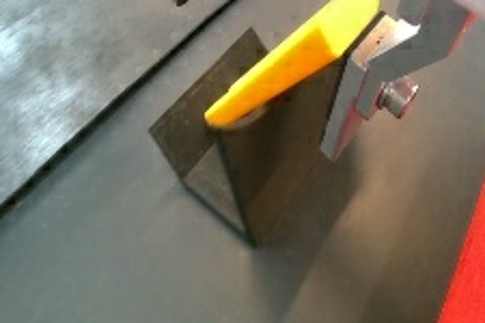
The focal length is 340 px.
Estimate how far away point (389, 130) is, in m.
0.237
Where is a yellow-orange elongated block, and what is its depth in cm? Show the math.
Location: (328, 33)
Endpoints: (283, 44), (310, 75)
Apparent size = sqrt((310 - 283)**2 + (75 - 44)**2) = 41 px
Real size ~ 1.9 cm
Depth = focal length * real size / apparent size = 340 * 1.9 / 41 = 15.8 cm
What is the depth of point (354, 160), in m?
0.230
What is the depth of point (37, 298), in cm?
24.3
